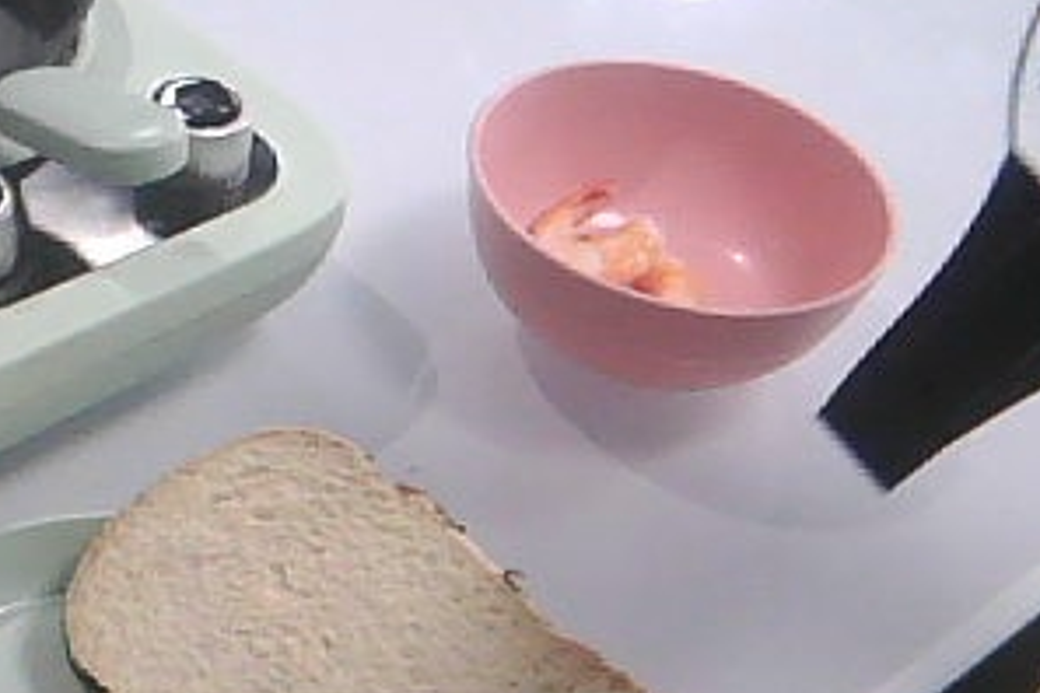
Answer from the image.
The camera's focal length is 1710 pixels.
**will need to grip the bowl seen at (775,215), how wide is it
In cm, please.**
13.3 cm

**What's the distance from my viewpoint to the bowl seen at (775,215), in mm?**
576 mm

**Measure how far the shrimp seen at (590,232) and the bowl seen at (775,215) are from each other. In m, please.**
0.062 m

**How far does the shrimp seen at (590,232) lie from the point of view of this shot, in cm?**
57.8 cm

